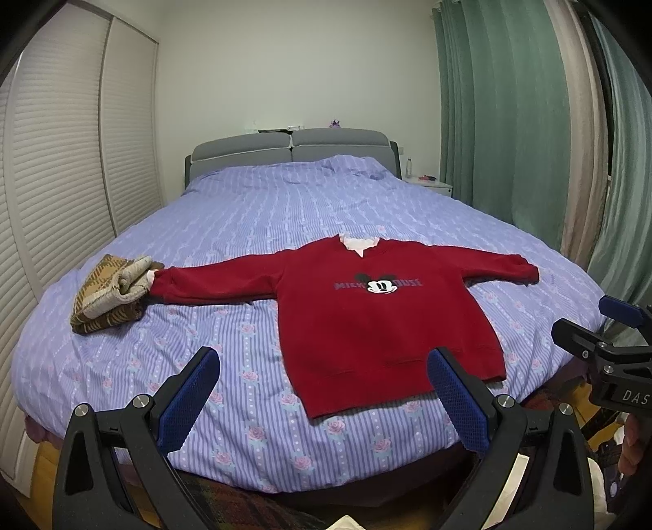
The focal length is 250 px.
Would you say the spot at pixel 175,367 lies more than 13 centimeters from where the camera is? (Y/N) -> Y
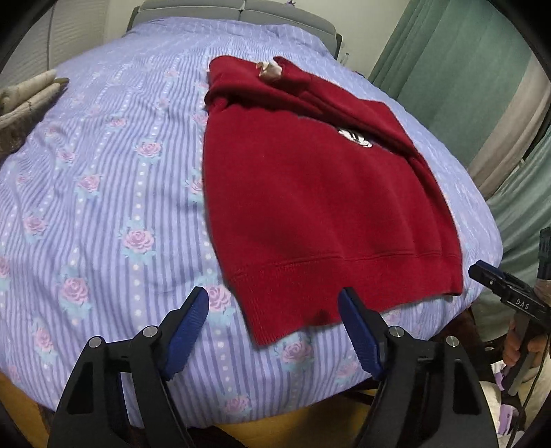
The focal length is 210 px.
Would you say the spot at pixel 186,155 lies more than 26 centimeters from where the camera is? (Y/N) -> N
